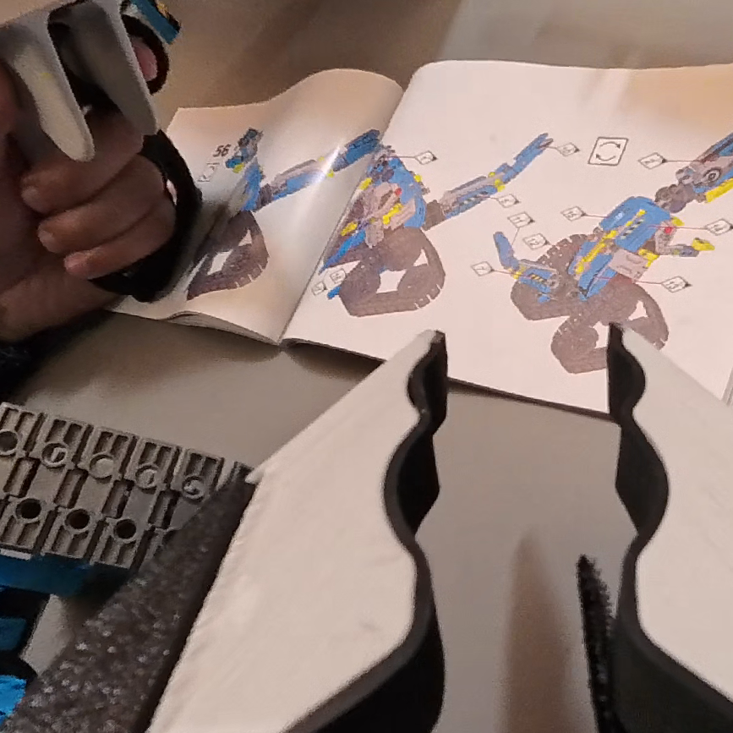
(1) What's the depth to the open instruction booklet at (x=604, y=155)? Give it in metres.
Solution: 0.221 metres
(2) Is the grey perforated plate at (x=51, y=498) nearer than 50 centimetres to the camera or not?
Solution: yes
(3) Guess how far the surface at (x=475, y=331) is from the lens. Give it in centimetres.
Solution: 22.1 centimetres
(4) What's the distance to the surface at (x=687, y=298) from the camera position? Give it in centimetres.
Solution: 17.9 centimetres
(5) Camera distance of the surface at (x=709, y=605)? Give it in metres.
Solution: 0.066 metres
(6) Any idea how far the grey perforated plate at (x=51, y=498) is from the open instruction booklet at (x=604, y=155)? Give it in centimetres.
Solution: 19.7 centimetres
